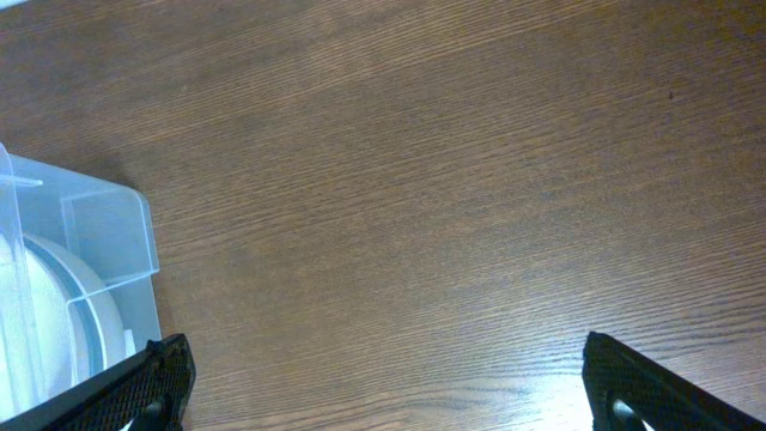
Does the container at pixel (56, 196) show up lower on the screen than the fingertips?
no
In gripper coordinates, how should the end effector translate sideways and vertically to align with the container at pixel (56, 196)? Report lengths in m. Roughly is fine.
left by 0.28 metres, down by 0.05 metres
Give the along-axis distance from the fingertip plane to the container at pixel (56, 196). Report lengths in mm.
approximately 229 millimetres
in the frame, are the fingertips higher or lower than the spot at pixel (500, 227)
lower
